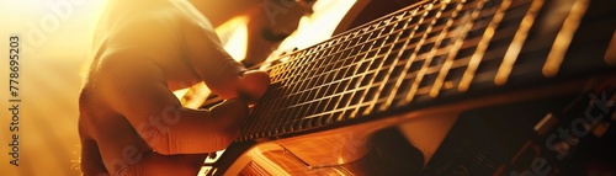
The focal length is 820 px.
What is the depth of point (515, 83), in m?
0.33
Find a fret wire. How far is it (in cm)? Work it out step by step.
Pixel: (388, 72)
Edges: (367, 113), (409, 17)
Size in the image = sqrt((409 - 367)**2 + (113 - 17)**2) = 105 px
Physical size ~ 5.2 cm
Depth = focal length * physical size / size in the image = 820 * 5.2 / 105 = 40.6 cm
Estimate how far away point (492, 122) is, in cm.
43.9
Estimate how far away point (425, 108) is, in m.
0.36
